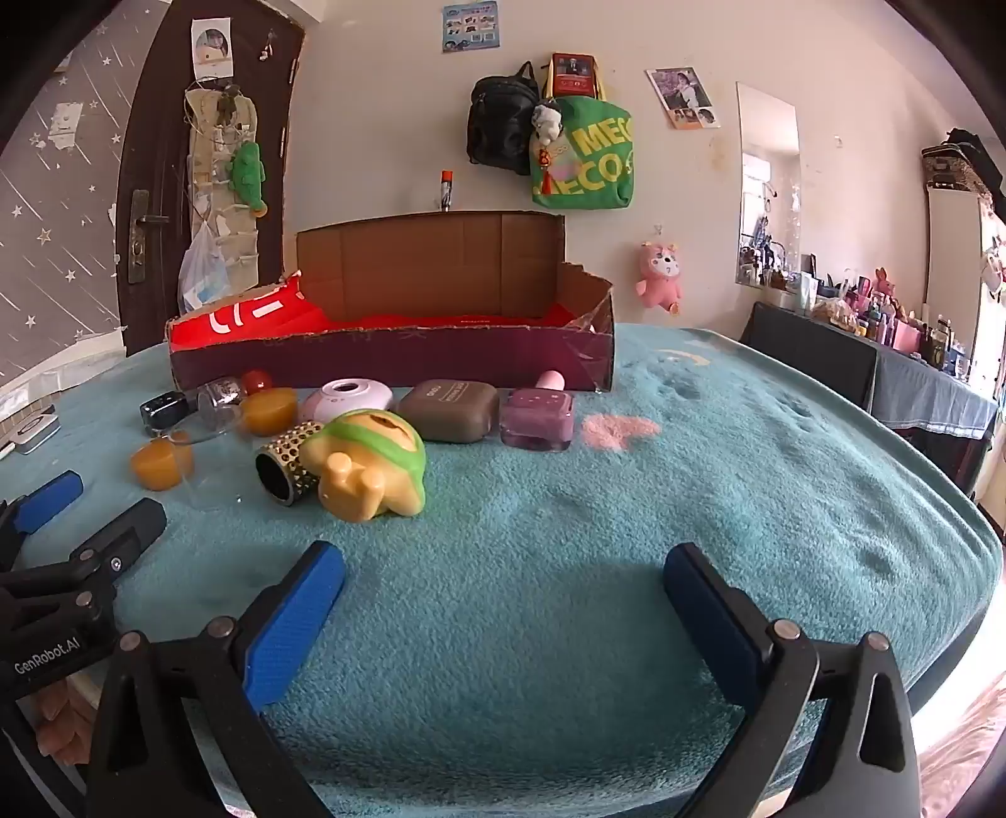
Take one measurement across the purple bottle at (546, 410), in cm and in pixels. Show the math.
Real size ≈ 3.4 cm
Edge pixels: (500, 410), (572, 410)
Size in pixels = 572 - 500 = 72 px
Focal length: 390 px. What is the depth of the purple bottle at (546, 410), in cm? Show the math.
Distance = focal length × real size / size in pixels = 390 × 3.4 / 72 = 18.4 cm
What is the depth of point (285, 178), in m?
1.093
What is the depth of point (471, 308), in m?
0.468
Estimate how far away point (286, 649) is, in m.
0.066
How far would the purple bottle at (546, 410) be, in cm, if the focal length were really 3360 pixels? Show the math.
Distance = focal length × real size / size in pixels = 3360 × 3.4 / 72 = 158.7 cm
